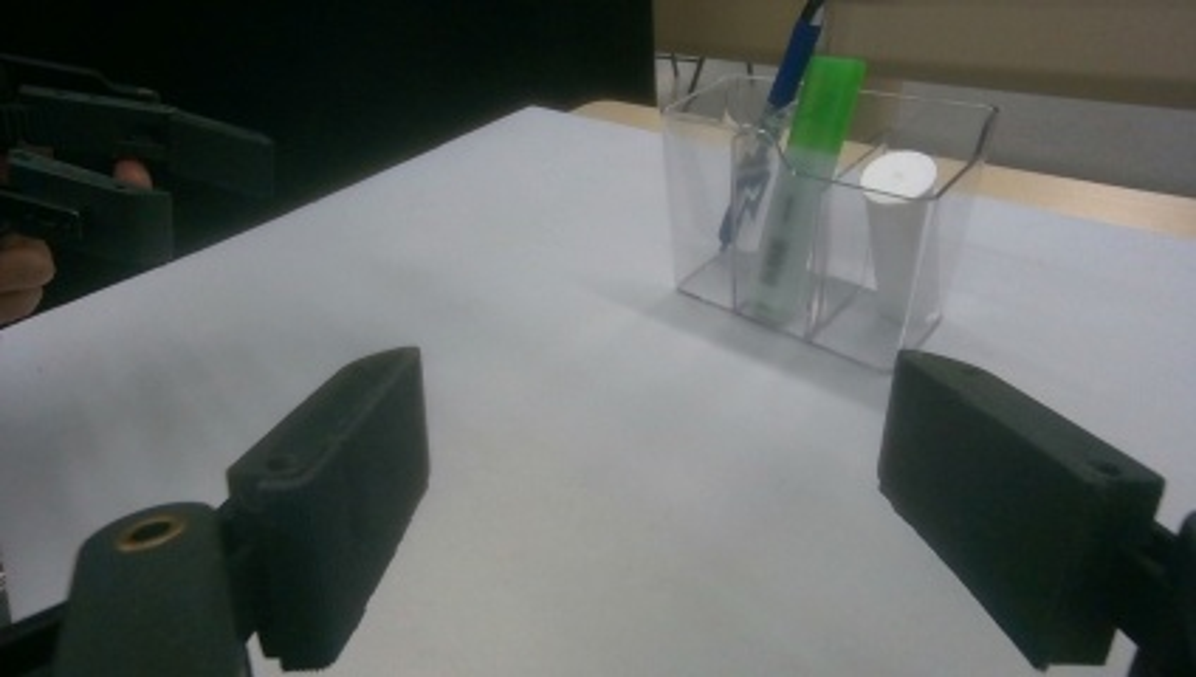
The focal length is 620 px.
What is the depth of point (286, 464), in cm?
6.6
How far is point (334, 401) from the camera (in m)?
0.078
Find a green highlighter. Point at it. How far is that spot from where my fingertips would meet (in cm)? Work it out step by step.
Where the fingertips would meet: at (645, 374), depth ≈ 11.2 cm
Green highlighter: at (779, 283), depth ≈ 28.8 cm
Ahead = object depth − fingertip depth = 28.8 − 11.2 = 17.6 cm
Right of the fingertips ≈ 7.7 cm
Down from the fingertips ≈ -3.2 cm
Straight-line distance = √(ahead² + right² + down²) = √(17.6² + 7.7² + (-3.2)²) = 19.5 cm
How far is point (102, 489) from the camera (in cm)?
28.1
